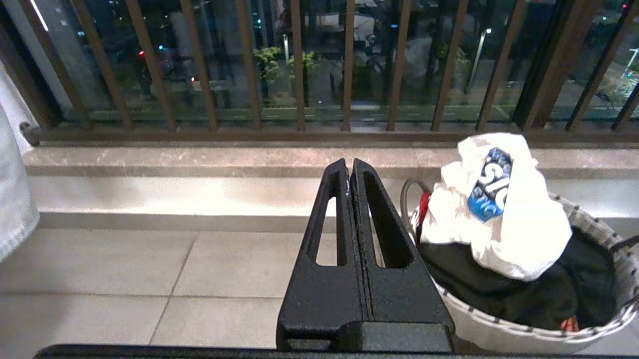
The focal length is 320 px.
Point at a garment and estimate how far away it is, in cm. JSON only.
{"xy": [571, 292], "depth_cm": 53.5}
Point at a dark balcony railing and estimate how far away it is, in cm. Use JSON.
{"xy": [293, 70], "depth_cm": 85.5}
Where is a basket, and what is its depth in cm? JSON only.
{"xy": [500, 335], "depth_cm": 48.9}
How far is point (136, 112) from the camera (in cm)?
95.9
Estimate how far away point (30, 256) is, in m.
1.010
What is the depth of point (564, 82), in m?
0.858
